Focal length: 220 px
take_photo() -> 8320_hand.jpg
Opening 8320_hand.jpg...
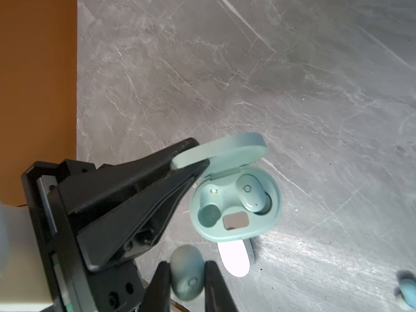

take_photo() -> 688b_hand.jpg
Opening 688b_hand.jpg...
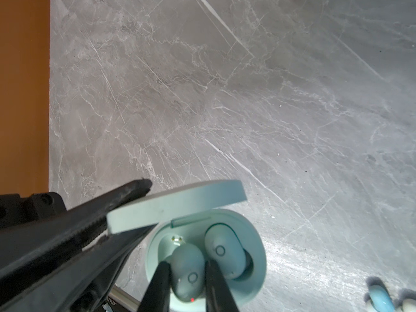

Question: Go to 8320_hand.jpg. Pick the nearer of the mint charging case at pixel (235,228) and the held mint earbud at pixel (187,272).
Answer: Weighing the mint charging case at pixel (235,228) against the held mint earbud at pixel (187,272) for camera distance, the nearer is the held mint earbud.

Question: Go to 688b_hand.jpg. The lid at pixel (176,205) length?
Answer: The overall length of the lid at pixel (176,205) works out to 5.1 centimeters.

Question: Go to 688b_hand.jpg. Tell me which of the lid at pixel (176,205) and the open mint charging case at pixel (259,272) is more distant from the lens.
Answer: Ranking the lid at pixel (176,205) and the open mint charging case at pixel (259,272) by depth, the farther comes out as the open mint charging case.

